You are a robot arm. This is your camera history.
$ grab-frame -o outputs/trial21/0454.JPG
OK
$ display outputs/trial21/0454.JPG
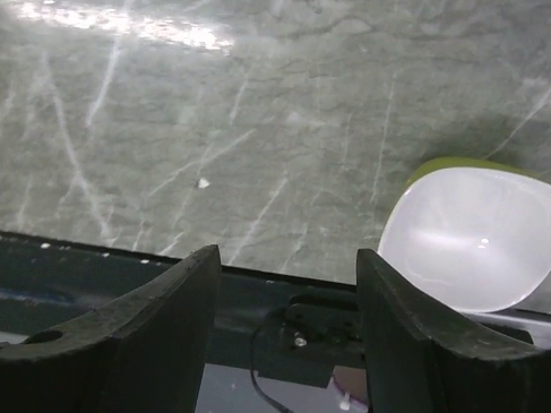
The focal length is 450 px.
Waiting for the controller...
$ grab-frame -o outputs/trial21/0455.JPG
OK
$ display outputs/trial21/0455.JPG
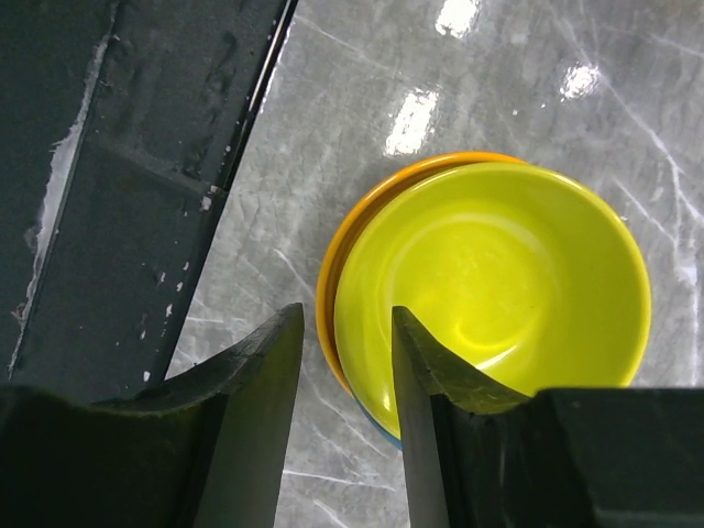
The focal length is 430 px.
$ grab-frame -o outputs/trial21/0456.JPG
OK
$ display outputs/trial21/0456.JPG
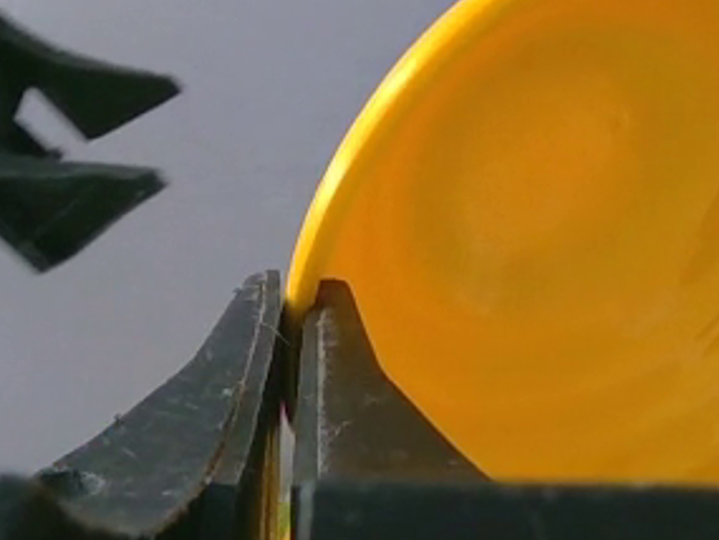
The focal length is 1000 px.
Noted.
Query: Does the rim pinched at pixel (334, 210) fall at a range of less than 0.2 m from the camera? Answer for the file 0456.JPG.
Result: yes
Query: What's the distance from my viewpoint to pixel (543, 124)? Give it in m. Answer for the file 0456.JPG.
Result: about 0.173 m
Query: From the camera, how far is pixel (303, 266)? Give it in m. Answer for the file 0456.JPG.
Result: about 0.133 m
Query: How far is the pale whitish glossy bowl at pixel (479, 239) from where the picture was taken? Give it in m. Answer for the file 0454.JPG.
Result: about 0.293 m
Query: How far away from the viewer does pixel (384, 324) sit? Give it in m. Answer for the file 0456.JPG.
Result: about 0.171 m
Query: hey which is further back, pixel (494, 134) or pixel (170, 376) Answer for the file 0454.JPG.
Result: pixel (494, 134)
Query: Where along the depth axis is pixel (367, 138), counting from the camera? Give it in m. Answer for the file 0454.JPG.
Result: about 0.273 m
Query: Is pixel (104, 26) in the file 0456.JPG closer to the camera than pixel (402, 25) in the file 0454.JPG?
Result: no
